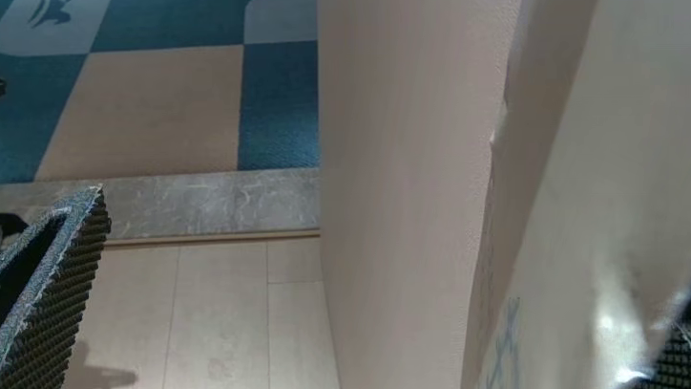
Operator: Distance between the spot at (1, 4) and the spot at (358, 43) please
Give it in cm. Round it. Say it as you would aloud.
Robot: two hundred fifty-five centimetres
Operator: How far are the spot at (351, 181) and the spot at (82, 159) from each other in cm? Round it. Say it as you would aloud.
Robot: one hundred twenty-one centimetres
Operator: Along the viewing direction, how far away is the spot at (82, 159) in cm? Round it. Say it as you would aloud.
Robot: one hundred seventy centimetres
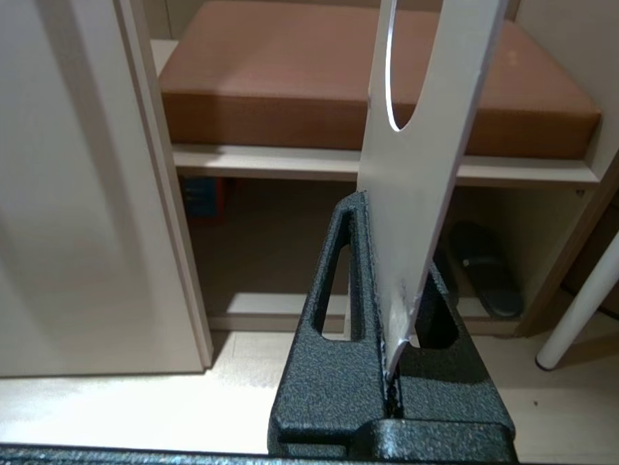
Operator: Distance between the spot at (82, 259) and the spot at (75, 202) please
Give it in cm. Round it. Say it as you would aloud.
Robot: eleven centimetres
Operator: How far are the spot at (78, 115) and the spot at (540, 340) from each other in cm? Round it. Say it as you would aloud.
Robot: ninety-six centimetres
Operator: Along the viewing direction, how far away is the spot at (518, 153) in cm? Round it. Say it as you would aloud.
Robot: seventy-two centimetres
